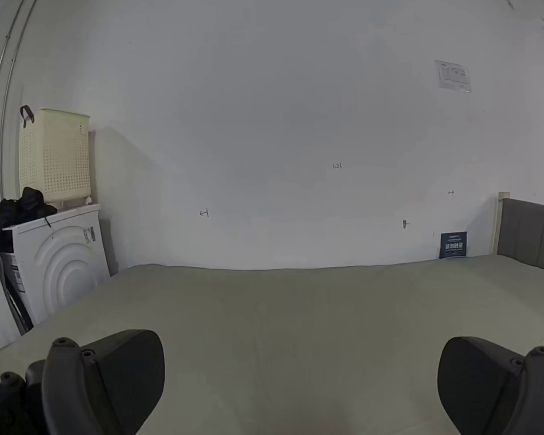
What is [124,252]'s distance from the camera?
1267 millimetres

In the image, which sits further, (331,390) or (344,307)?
(344,307)

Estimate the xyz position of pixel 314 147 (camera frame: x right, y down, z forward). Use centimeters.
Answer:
(18.6, -31.3, 106.8)

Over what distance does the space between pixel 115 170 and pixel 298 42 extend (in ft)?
3.795

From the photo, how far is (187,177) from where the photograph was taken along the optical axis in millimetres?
1157

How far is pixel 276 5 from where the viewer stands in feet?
3.149

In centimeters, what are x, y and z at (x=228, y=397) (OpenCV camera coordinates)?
(-9.7, 35.5, 40.4)

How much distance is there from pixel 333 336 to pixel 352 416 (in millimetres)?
255

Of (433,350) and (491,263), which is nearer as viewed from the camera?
(433,350)

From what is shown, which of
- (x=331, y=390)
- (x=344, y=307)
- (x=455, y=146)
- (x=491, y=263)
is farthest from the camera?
(x=455, y=146)

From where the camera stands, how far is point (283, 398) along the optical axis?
1.307 feet

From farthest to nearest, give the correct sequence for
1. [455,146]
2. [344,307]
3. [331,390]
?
1. [455,146]
2. [344,307]
3. [331,390]

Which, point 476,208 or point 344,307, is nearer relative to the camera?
point 344,307

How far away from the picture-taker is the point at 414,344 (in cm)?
48.6

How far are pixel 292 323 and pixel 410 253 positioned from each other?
2.529 ft

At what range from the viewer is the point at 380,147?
3.385ft

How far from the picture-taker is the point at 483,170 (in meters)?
0.969

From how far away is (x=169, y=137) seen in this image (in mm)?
1137

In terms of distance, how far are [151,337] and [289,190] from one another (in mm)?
1044

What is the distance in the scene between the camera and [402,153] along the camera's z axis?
1023 mm

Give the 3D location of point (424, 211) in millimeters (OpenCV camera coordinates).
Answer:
(742, -31, 1051)

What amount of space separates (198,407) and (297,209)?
88.5 centimetres

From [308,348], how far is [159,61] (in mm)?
1449
